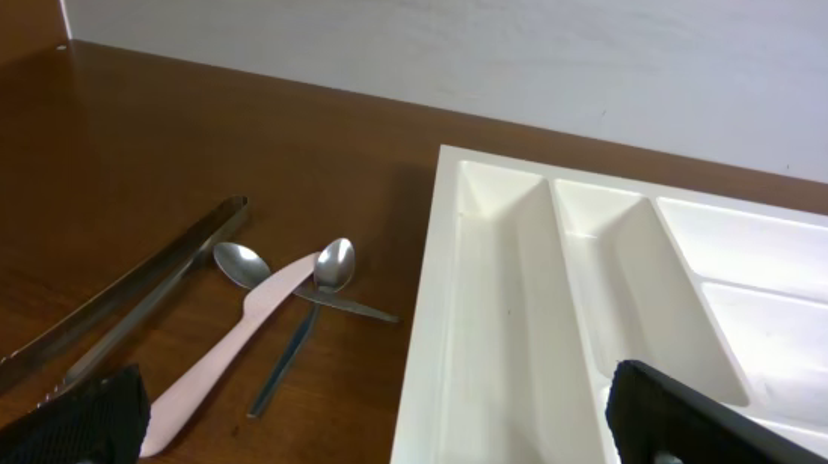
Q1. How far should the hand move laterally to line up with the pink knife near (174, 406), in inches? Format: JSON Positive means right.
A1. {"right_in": -4.2}

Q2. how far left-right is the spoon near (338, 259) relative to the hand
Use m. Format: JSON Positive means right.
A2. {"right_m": -0.029}

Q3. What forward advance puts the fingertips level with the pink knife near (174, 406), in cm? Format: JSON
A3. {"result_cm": 11.1}

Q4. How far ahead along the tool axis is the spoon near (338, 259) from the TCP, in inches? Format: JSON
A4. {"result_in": 8.4}

